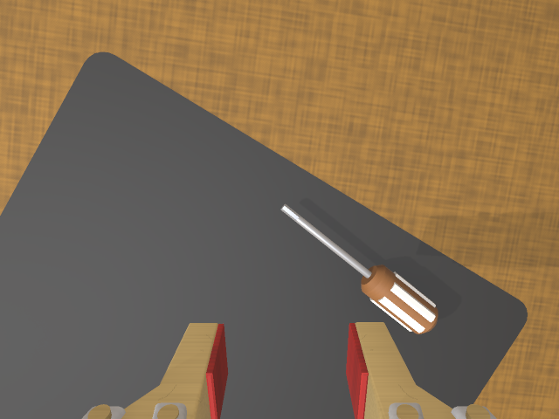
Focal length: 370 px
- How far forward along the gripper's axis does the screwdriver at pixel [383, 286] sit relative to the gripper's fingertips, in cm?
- Roughly 7.1 centimetres.
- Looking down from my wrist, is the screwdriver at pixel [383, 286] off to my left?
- no
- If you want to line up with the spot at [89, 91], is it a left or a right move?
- That's left.
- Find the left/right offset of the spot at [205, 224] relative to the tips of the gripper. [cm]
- Looks like 4.3 centimetres to the left.
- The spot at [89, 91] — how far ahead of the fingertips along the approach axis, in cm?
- Roughly 10.7 centimetres.
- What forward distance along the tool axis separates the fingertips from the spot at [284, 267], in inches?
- I'd say 3.5 inches.
